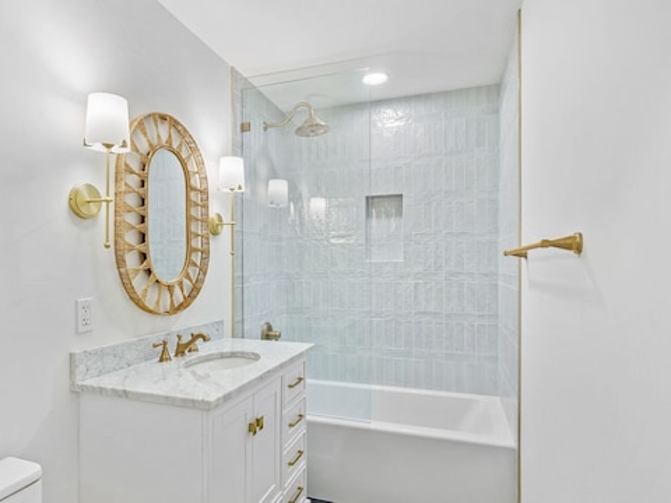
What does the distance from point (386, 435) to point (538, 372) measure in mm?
1021

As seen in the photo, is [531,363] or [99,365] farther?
[531,363]

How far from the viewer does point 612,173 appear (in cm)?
90

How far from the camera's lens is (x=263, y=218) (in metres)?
2.66

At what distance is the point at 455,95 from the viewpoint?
318cm

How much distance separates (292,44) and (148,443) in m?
2.11

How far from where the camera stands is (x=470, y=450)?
2.26 m

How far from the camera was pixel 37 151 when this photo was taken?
1294 mm

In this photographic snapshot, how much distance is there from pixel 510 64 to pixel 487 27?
0.31m

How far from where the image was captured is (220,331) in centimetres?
234

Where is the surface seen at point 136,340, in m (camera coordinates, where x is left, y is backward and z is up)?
(0.83, -1.69, -0.37)

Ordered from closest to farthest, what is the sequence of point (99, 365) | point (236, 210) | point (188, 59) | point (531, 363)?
point (99, 365) → point (531, 363) → point (188, 59) → point (236, 210)

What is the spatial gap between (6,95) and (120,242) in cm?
62

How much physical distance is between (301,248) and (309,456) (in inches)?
48.8

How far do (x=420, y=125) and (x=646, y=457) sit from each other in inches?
111

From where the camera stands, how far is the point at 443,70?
111 inches

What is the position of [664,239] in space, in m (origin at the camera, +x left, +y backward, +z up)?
(-0.51, -0.70, 0.02)

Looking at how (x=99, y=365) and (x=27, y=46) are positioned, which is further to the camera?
(x=99, y=365)

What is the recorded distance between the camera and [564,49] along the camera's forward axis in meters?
1.28

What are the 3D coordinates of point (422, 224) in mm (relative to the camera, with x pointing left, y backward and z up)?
(-647, -3237, 204)

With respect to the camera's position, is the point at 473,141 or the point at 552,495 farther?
the point at 473,141

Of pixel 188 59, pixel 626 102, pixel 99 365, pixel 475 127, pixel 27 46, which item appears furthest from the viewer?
pixel 475 127

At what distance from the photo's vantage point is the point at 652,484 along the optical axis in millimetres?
717
